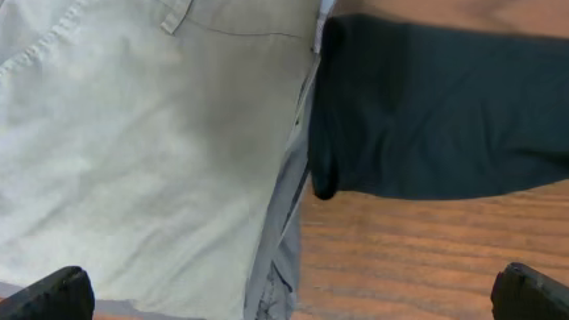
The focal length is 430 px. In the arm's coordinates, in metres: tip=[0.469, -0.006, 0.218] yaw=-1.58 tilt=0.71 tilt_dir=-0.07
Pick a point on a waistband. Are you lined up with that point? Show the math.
Waistband: at (274, 11)
Spot straight below the gripper: (277, 260)
Offset right in the image ≈ -0.005 m
Offset up in the image ≈ 0.160 m
Image right, in the arm's axes = (cos(yaw), sin(yaw)) = (cos(-1.58), sin(-1.58)) = (-0.009, -1.000)
Image up, in the arm's axes = (-sin(yaw), cos(yaw)) = (1.000, -0.009)
Move = offset right · image right + offset up · image up = -0.005 · (-0.009, -1.000) + 0.160 · (1.000, -0.009) = (0.160, 0.004) m
New position = tip + move = (0.469, -0.006) + (0.160, 0.004) = (0.629, -0.002) m
Length of the move = √(0.160² + 0.004²) = 0.160 m
Lined up (within 0.02 m)? 0.160 ≥ 0.02, so no
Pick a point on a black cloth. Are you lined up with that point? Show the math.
Black cloth: at (462, 115)
Spot straight below the gripper: (277, 260)
Offset right in the image ≈ 0.146 m
Offset up in the image ≈ 0.113 m
Image right, in the arm's axes = (cos(yaw), sin(yaw)) = (cos(-1.58), sin(-1.58)) = (-0.009, -1.000)
Image up, in the arm's axes = (-sin(yaw), cos(yaw)) = (1.000, -0.009)
Move = offset right · image right + offset up · image up = 0.146 · (-0.009, -1.000) + 0.113 · (1.000, -0.009) = (0.112, -0.147) m
New position = tip + move = (0.469, -0.006) + (0.112, -0.147) = (0.581, -0.153) m
Length of the move = √(0.112² + (-0.147)²) = 0.185 m
Lined up (within 0.02 m)? 0.185 ≥ 0.02, so no
